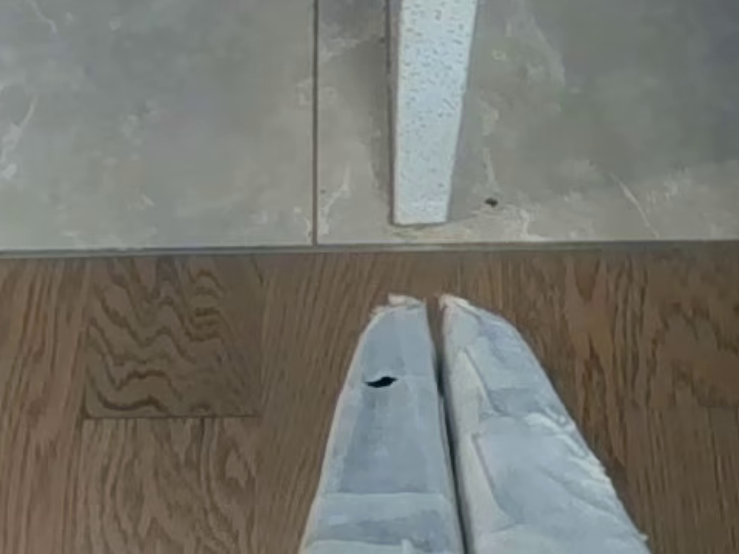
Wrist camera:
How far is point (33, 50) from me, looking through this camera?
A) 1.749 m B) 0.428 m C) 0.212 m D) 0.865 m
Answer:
D
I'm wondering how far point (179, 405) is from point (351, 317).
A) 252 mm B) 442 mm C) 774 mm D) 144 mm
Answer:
D
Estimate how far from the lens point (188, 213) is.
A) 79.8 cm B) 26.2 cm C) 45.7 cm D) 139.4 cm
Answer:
A
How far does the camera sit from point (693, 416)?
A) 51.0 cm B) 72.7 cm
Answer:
B
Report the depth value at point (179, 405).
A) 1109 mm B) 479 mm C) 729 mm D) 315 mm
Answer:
C
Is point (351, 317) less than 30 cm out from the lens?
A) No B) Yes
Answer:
A
